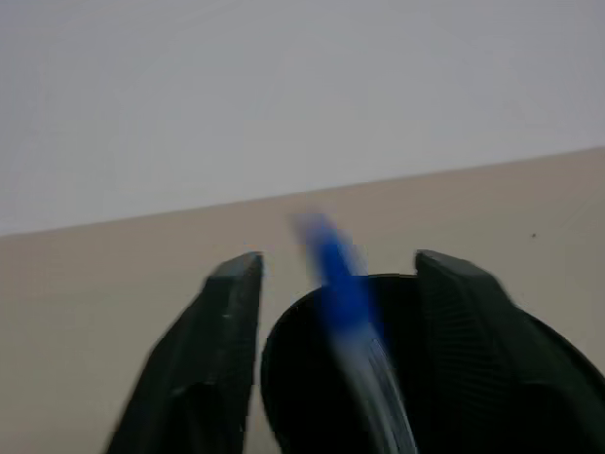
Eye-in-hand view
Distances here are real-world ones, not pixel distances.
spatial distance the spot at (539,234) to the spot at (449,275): 40 centimetres.
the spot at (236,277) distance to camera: 8 centimetres.
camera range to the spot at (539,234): 41 centimetres.
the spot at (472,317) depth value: 7 centimetres.
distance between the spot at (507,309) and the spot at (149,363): 6 centimetres.
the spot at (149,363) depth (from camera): 7 centimetres.
